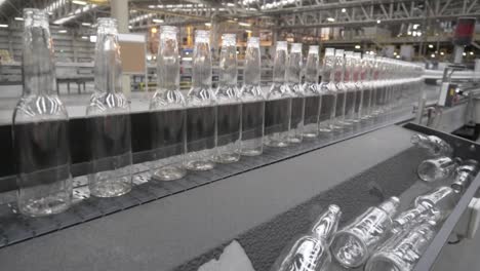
The image puts the clear glass bottle near (41,125) at a depth of 48.0 cm.
The segment joining the spot at pixel (244,231) and the clear glass bottle near (41,125) has a length of 25.4 cm.
The depth of the spot at pixel (244,231) is 48.8 cm.
